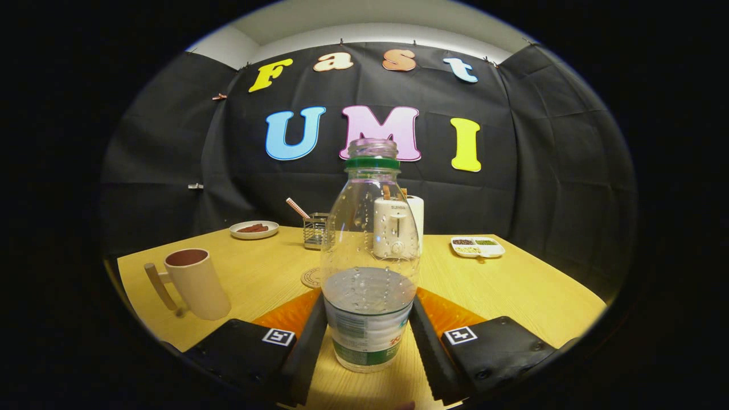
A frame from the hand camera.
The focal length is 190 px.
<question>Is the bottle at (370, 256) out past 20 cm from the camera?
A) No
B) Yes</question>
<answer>A</answer>
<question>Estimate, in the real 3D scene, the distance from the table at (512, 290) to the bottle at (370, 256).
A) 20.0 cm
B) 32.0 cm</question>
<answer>B</answer>
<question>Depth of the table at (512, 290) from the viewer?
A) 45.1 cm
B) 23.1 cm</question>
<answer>B</answer>
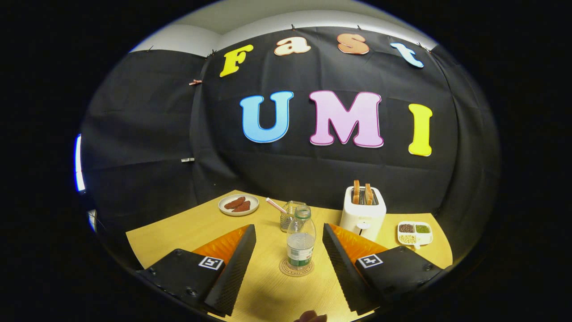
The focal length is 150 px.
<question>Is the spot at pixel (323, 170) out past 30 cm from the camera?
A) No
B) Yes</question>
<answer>B</answer>
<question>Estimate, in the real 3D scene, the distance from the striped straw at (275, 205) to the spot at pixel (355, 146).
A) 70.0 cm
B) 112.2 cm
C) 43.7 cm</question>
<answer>C</answer>
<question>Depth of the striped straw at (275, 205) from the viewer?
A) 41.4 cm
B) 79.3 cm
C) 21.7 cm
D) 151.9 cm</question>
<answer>A</answer>
